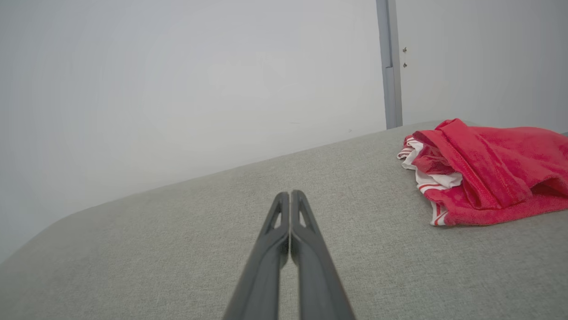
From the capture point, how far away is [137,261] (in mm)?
313

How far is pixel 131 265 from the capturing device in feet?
1.020

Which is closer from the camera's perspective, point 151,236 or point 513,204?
point 513,204

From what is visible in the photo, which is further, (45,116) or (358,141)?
(45,116)

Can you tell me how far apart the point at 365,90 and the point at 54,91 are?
0.821 meters

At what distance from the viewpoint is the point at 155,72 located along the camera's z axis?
0.565 meters

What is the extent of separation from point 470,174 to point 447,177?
2.3 centimetres

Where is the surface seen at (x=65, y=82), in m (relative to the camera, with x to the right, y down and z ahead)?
(-0.563, -0.199, 0.563)

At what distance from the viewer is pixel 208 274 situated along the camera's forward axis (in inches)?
10.22

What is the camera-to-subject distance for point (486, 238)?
206 millimetres

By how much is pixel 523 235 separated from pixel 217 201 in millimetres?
379

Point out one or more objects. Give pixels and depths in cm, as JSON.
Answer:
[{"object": "garment", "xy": [493, 170], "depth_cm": 22.5}]

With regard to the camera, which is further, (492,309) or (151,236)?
(151,236)

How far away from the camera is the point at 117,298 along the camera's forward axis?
270 millimetres

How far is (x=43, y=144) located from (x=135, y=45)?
42.8 centimetres

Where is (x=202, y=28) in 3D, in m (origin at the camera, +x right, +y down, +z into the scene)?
(-0.192, -0.308, 0.527)

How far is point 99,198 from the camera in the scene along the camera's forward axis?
726 millimetres

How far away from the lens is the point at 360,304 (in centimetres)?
19.3
